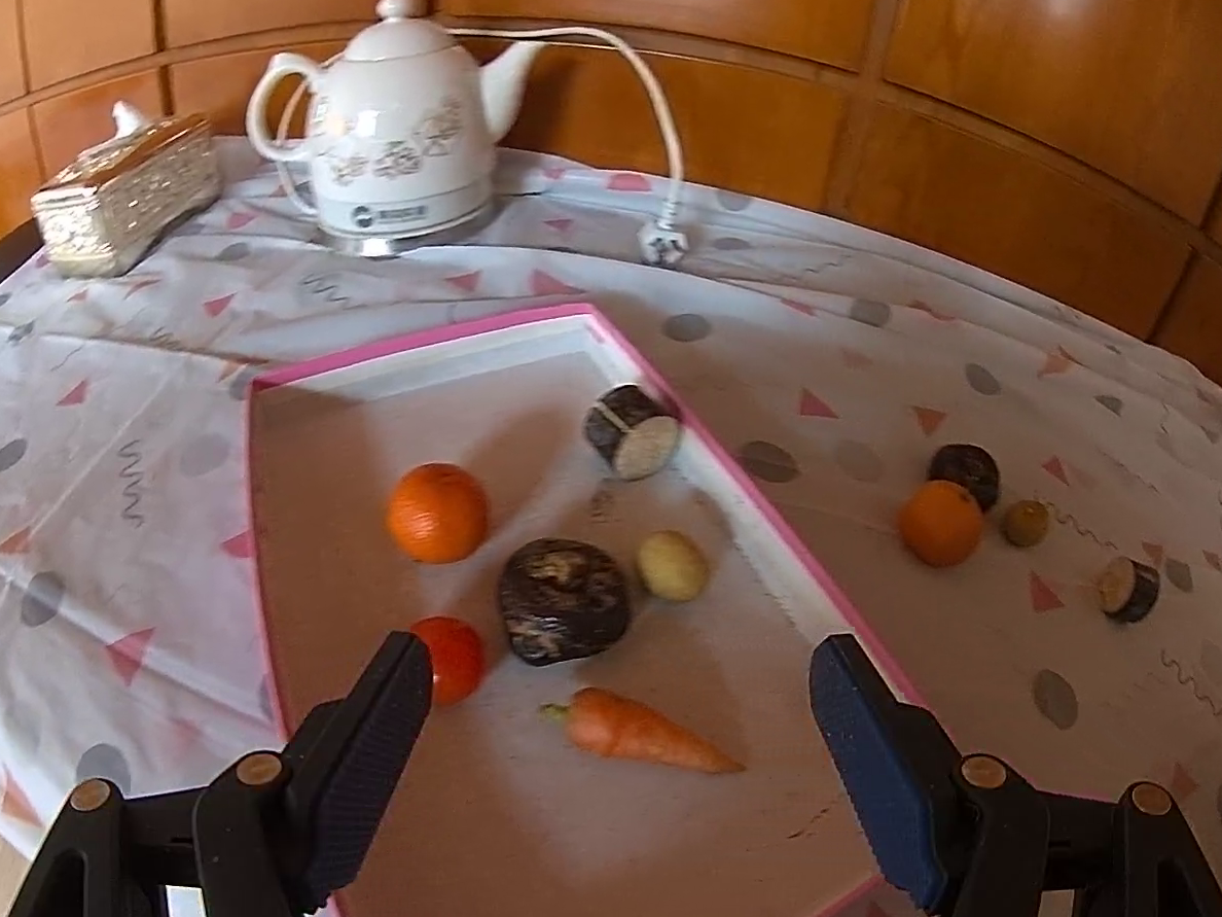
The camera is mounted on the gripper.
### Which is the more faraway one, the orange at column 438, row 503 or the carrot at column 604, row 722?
That would be the orange.

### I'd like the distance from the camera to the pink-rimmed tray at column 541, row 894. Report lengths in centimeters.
Maybe 15.5 cm.

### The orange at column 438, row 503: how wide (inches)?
I'd say 1.5 in.

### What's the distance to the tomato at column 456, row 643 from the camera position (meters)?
Maybe 0.189 m.

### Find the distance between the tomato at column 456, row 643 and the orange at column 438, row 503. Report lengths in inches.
I'd say 2.0 in.

